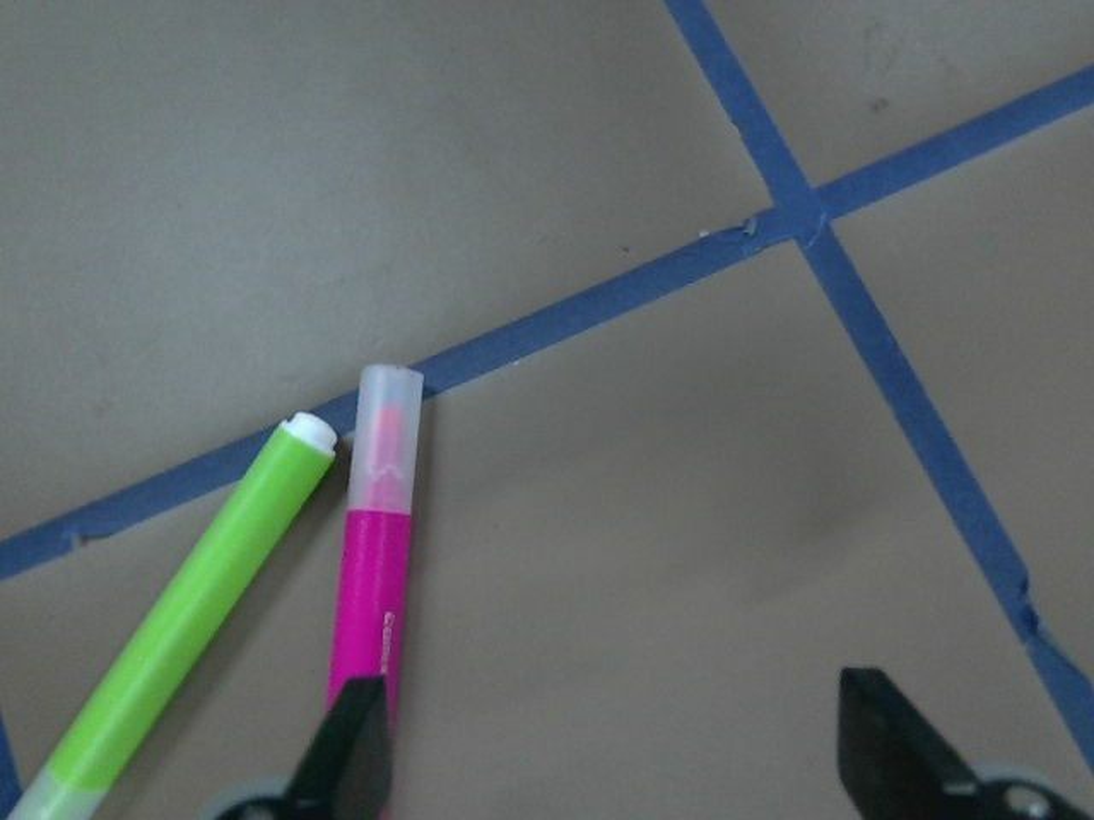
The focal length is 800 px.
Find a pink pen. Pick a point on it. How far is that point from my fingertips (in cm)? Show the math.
Where the fingertips would meet: at (608, 696), depth ≈ 16.0 cm
Pink pen: at (388, 400), depth ≈ 19.3 cm
Forward = object depth − fingertip depth = 19.3 − 16.0 = 3.3 cm
Right of the fingertips ≈ -5.1 cm
Down from the fingertips ≈ -6.0 cm
Straight-line distance = √(forward² + right² + down²) = √(3.3² + (-5.1)² + (-6.0)²) = 8.5 cm
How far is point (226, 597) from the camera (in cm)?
18.6
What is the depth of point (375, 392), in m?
0.193
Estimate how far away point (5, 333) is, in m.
0.215
